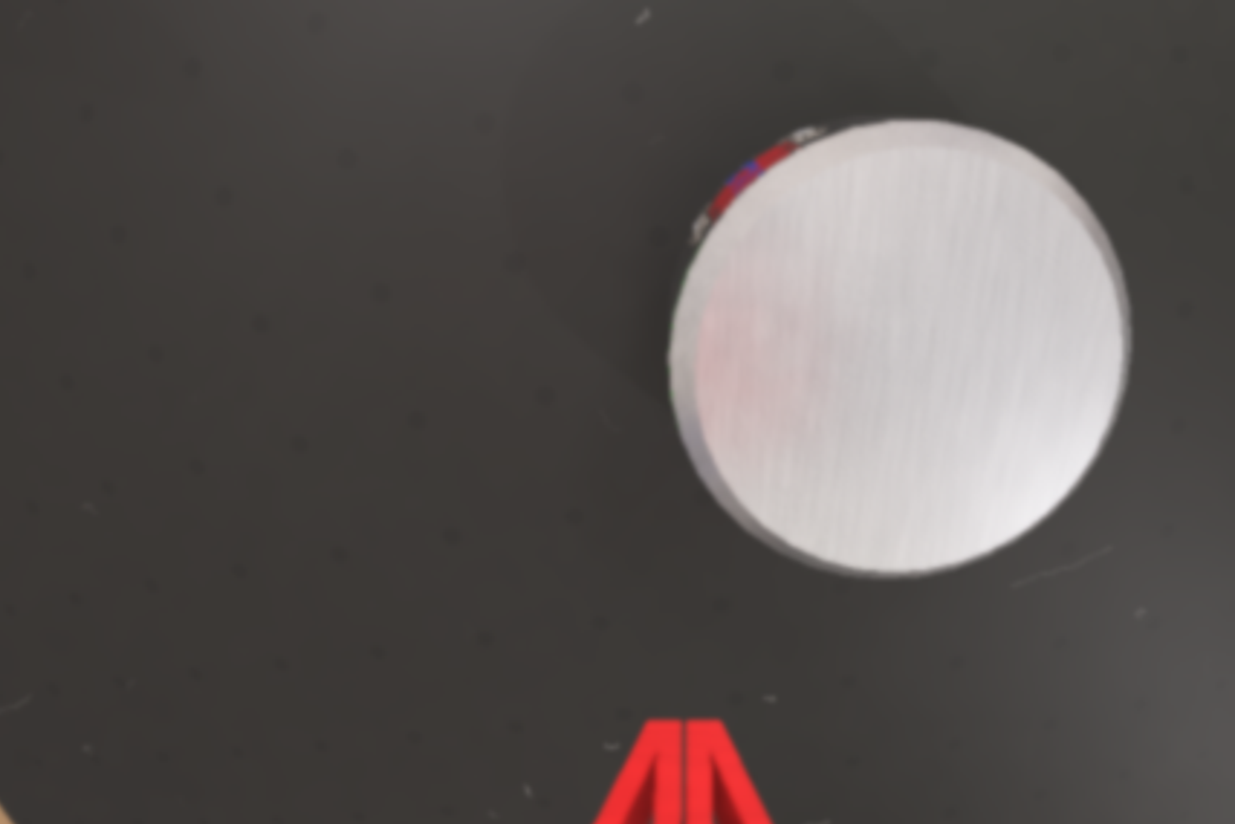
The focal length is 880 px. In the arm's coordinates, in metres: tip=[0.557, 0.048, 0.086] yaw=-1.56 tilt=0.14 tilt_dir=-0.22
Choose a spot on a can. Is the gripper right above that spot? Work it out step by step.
Can: pixel (895, 345)
Spot straight below the gripper: (671, 447)
Error right in the image ~ 0.036 m
Error up in the image ~ 0.034 m
Image right, in the arm's axes = (cos(yaw), sin(yaw)) = (cos(-1.56), sin(-1.56)) = (0.011, -1.000)
Image up, in the arm's axes = (-sin(yaw), cos(yaw)) = (1.000, 0.011)
Move = error right * image right + error up * image up = 0.036 * (0.011, -1.000) + 0.034 * (1.000, 0.011) = (0.034, -0.036) m
Target = tip + move = (0.557, 0.048) + (0.034, -0.036) = (0.591, 0.012) m
Length of the move = sqrt(0.034**2 + (-0.036)**2) = 0.050 m
Lined up (within 0.02 m)? 0.050 >= 0.02, so no
